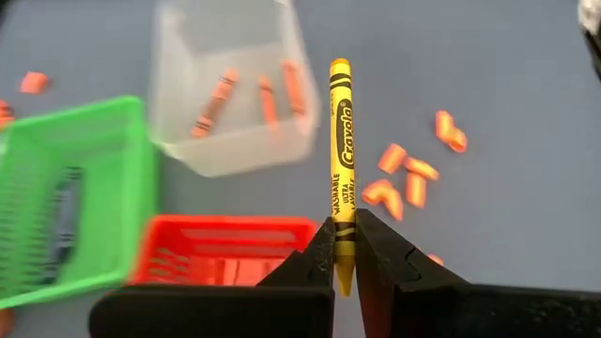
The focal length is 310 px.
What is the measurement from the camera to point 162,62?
0.26 m

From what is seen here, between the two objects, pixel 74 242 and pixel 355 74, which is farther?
pixel 355 74

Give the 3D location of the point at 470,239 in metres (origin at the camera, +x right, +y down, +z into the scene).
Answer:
(0.130, 0.053, 0.235)

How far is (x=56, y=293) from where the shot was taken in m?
0.18

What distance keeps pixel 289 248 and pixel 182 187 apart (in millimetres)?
121

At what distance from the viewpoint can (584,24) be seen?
0.33m

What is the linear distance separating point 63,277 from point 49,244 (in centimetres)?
3.0

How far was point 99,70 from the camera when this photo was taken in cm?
35.2

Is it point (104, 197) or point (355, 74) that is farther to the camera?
point (355, 74)

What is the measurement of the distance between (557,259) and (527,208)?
0.04m

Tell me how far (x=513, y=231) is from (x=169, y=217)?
0.26 m

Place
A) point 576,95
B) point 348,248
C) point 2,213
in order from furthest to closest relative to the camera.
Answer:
point 576,95 > point 2,213 > point 348,248

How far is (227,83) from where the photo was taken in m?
0.33

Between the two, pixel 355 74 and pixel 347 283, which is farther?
pixel 355 74

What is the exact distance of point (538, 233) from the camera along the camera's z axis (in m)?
0.23

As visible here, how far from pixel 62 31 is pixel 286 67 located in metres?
0.31

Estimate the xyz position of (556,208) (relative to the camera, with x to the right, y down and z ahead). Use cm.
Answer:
(20.4, 3.0, 24.2)

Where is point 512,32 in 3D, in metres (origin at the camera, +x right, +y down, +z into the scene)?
(0.234, -0.156, 0.336)

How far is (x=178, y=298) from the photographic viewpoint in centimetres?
3.5

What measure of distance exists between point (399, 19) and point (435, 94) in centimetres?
11.6

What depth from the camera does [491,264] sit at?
226 mm

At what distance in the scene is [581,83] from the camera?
0.30 m

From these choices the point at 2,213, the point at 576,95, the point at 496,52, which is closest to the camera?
the point at 2,213
